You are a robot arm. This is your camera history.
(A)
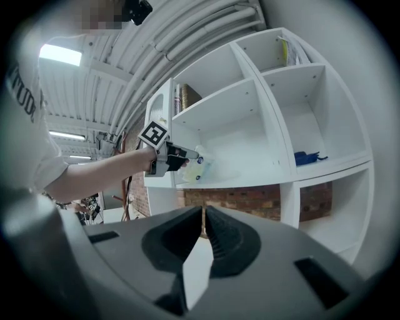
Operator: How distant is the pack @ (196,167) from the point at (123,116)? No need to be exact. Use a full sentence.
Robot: The 3D distance between the point at (123,116) and the pack @ (196,167) comes to 2.14 m.
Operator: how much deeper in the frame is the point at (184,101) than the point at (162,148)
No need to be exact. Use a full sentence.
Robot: The offset in depth of the point at (184,101) relative to the point at (162,148) is 0.20 m.
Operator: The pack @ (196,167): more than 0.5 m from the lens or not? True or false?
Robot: False.
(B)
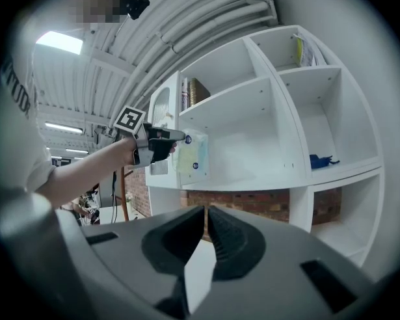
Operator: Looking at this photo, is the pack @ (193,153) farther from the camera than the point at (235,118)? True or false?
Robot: False.
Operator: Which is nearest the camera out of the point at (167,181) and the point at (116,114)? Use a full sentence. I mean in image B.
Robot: Of the point at (167,181) and the point at (116,114), the one in front from the camera's view is the point at (167,181).
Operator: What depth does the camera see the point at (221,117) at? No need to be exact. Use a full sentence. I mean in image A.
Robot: The point at (221,117) appears at a camera distance of 0.46 m.
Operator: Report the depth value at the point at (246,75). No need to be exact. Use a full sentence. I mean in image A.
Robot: The distance from the camera to the point at (246,75) is 0.34 m.
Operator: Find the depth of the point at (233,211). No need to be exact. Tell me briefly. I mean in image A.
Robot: The point at (233,211) is at a depth of 0.09 m.
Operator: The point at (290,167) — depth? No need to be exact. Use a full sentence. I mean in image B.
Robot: Seen from the camera, the point at (290,167) lies at a depth of 0.24 m.
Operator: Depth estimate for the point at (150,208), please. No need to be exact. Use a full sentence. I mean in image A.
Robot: The estimated depth of the point at (150,208) from the camera is 0.52 m.
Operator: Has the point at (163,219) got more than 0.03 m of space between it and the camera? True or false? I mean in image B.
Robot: True.
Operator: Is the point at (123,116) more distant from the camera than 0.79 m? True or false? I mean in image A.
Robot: True.
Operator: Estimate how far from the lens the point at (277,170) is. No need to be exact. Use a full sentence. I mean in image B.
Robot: From where the picture was taken, the point at (277,170) is about 0.37 m away.
